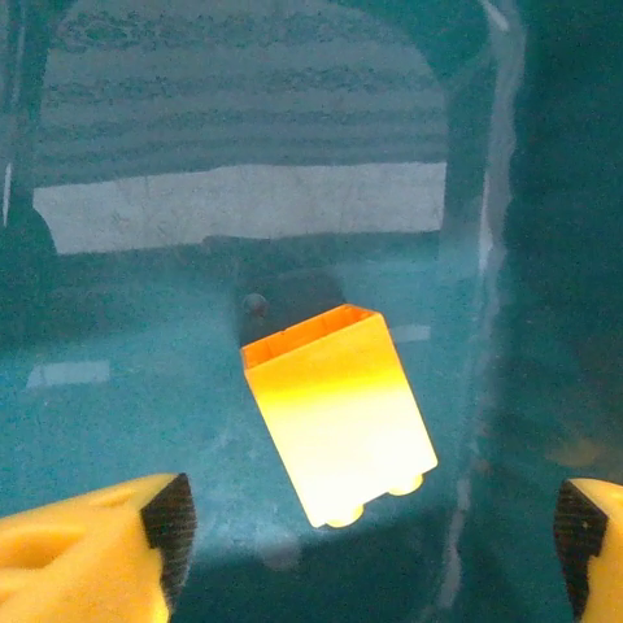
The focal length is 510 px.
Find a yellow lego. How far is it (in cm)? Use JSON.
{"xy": [342, 415], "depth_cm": 11.0}
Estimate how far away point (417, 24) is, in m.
0.14
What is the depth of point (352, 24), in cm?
13.5
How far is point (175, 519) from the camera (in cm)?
8.7
